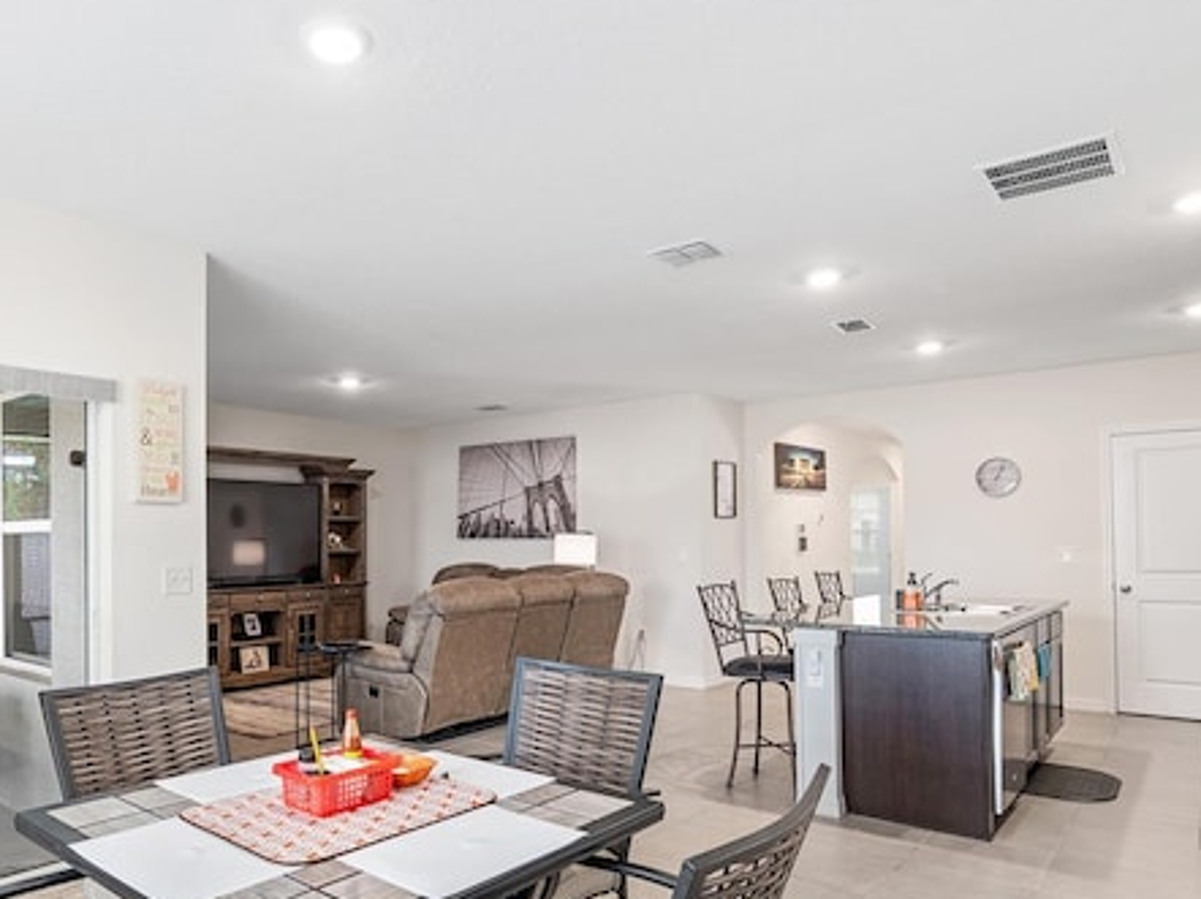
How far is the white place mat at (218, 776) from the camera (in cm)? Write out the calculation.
Edges: (154, 783), (296, 755)
Actual size ≈ 35.6 cm
Apparent size = sqrt((296 - 154)^2 + (783 - 755)^2) = 145 px
Focal length ≈ 870 px
Depth = focal length * actual size / apparent size = 870 * 35.6 / 145 = 213.6 cm
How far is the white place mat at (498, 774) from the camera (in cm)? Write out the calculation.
Edges: (428, 752), (548, 784)
Actual size ≈ 30.9 cm
Apparent size = sqrt((548 - 428)^2 + (784 - 752)^2) = 124 px
Depth = focal length * actual size / apparent size = 870 * 30.9 / 124 = 216.8 cm
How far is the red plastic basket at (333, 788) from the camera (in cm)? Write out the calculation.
Edges: (280, 790), (394, 779)
Actual size ≈ 24.8 cm
Apparent size = sqrt((394 - 280)^2 + (790 - 779)^2) = 115 px
Depth = focal length * actual size / apparent size = 870 * 24.8 / 115 = 187.6 cm
